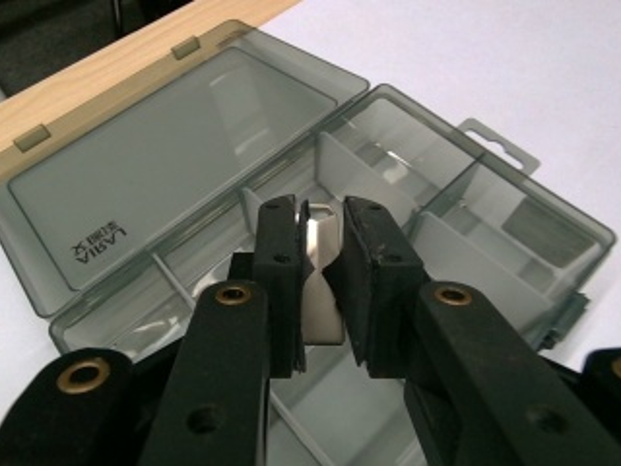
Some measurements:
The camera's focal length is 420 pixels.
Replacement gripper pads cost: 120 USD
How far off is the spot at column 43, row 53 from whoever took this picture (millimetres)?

1208mm

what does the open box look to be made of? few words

Translucent grey plastic

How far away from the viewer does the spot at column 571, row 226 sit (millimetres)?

188mm

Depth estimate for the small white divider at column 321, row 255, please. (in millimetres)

99mm

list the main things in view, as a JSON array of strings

["black gripper", "small metallic object", "open compartment box", "white surface", "wooden edge"]

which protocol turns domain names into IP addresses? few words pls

DNS (Domain Name System)

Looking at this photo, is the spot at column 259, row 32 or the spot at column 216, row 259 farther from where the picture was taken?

the spot at column 259, row 32

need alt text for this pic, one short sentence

A black gripper holds a small metallic object over an open compartment box.

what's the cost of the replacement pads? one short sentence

The replacement gripper pads cost 120 USD.

